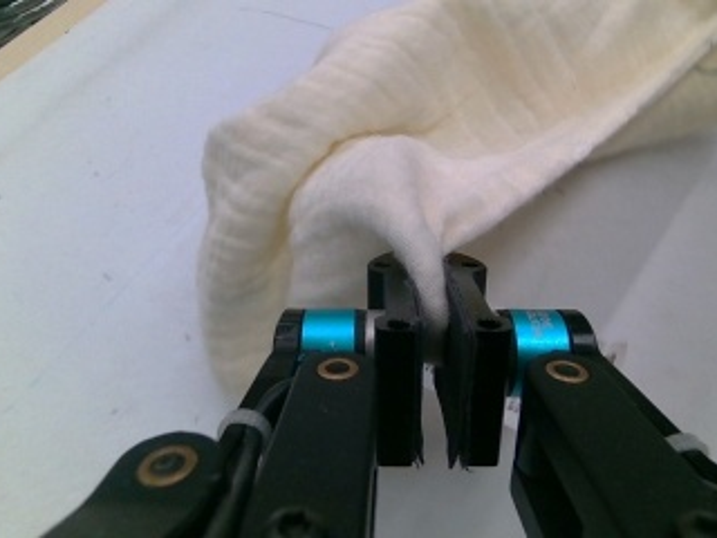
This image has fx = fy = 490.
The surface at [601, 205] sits 8.0 inches from the camera.
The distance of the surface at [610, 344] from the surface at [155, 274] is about 7.6 inches.
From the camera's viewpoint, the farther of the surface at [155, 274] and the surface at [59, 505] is the surface at [155, 274].
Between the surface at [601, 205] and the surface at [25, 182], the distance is 11.7 inches.
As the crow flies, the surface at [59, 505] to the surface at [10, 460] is 1.2 inches.
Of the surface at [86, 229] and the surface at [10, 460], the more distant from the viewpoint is the surface at [86, 229].
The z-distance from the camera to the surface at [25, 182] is 10.8 inches.
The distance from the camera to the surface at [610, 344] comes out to 6.9 inches.
